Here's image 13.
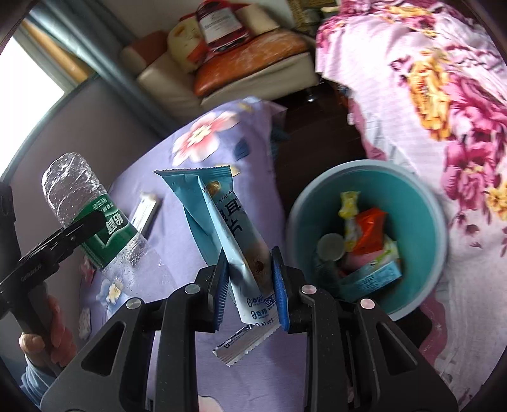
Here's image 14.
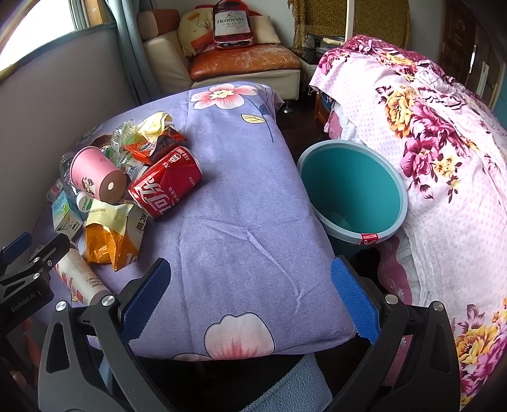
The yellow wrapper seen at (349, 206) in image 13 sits 30.2 cm from the camera.
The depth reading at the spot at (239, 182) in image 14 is 26.4 cm.
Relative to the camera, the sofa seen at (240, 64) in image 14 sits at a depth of 86.0 cm.
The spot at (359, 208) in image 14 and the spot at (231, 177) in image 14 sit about 37.5 cm from each other.
